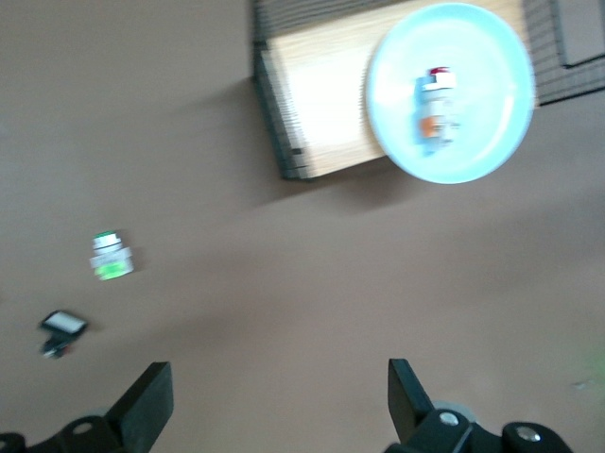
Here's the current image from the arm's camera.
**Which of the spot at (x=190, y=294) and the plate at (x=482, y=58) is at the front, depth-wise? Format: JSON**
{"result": "plate at (x=482, y=58)"}

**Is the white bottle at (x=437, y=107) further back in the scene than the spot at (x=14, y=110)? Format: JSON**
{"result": false}

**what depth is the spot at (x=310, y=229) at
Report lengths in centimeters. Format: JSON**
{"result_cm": 56.8}

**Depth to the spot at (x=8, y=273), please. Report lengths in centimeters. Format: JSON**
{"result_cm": 51.4}

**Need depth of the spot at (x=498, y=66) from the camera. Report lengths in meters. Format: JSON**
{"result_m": 0.408}

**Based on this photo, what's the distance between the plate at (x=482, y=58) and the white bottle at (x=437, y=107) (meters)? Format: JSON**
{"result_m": 0.088}

